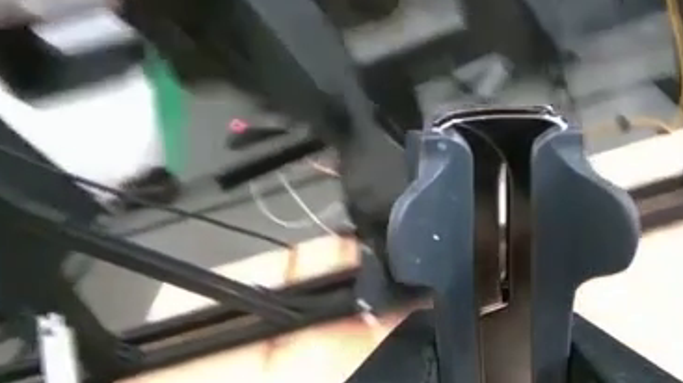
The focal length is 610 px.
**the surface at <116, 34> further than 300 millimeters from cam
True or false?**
False

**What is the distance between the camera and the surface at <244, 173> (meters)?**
1.063

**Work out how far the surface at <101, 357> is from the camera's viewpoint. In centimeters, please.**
71.0

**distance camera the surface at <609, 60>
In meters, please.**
3.389

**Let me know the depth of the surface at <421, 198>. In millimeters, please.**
79

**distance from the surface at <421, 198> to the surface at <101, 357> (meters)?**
0.712

